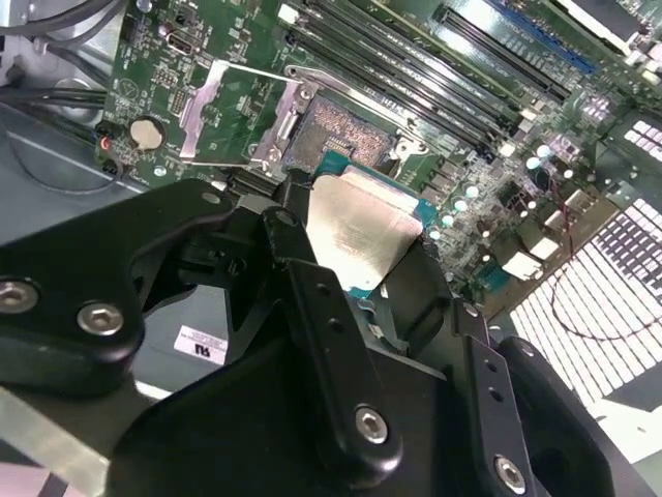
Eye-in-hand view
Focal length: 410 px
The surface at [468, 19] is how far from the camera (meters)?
Somewhere near 0.221 meters.

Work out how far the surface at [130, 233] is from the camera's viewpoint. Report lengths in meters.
Roughly 0.078 meters.

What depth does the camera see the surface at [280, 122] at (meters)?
The surface at [280, 122] sits about 0.254 meters away.

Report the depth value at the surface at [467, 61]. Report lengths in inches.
Around 9.2 inches.

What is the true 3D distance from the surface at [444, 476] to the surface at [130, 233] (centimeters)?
The distance is about 7.1 centimeters.

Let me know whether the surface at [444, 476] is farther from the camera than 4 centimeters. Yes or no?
yes

